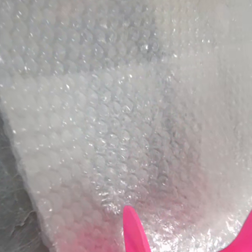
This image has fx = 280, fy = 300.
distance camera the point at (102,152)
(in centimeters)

17.4 cm

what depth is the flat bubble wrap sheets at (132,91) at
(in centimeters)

20.1 cm

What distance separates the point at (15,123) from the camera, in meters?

0.147 m

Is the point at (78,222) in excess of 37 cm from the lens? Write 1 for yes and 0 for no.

0

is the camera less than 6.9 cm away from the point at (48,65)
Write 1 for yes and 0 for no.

0

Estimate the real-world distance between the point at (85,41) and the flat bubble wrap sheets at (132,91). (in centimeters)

4.3 cm

